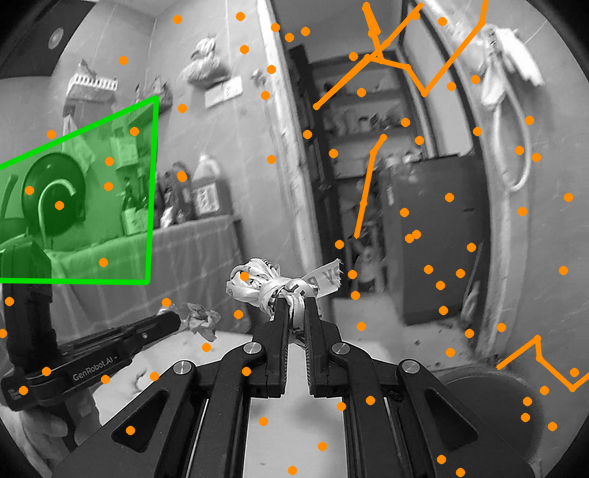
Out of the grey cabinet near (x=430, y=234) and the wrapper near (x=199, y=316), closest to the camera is the wrapper.
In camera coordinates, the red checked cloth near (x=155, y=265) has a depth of 43 cm.
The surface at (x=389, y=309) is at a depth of 129 cm.
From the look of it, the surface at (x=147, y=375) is 29 cm from the camera.
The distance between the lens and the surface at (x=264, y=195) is 76 cm.
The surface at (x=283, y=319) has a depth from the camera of 10 cm.
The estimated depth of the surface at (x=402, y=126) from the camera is 159 cm.
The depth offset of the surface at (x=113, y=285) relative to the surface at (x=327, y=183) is -114 cm.
